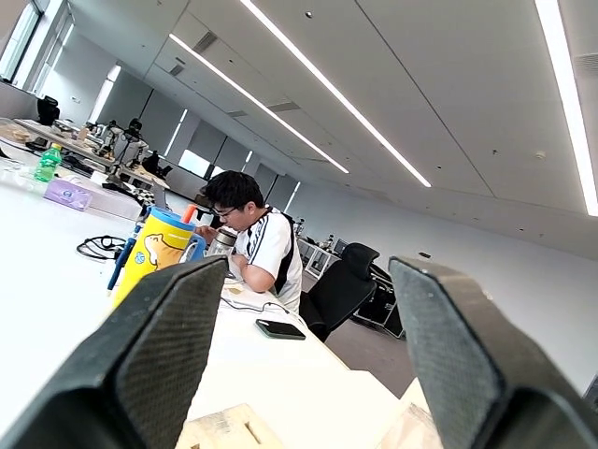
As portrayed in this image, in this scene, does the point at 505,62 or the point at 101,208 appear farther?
the point at 505,62

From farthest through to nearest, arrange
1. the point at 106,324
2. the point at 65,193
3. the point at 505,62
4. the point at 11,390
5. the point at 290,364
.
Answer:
the point at 505,62 → the point at 65,193 → the point at 290,364 → the point at 11,390 → the point at 106,324

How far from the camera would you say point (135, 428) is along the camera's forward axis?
0.176ft

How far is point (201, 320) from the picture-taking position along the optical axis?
0.267 feet

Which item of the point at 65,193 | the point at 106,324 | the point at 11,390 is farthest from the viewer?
the point at 65,193

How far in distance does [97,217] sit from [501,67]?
9.310 feet

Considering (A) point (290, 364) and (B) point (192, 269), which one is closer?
(B) point (192, 269)

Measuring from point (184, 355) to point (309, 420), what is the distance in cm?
51.3

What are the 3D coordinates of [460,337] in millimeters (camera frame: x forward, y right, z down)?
(59, 32, 19)

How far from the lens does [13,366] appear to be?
0.326 metres

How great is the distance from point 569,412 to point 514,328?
1.8 centimetres

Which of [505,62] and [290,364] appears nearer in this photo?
[290,364]

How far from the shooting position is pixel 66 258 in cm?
63.3

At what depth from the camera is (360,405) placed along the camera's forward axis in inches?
24.71

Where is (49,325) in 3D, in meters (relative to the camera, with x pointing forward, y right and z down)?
(0.418, -0.380, 0.120)

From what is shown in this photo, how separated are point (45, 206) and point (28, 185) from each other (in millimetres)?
193

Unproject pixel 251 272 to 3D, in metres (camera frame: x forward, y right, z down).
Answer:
(1.060, -0.201, 0.104)

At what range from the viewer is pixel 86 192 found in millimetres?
1010

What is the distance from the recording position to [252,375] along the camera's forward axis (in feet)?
1.785

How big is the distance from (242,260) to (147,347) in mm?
1179

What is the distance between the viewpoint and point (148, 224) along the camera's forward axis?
524 mm

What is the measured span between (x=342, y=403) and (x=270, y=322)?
0.299m

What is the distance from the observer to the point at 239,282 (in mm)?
1077
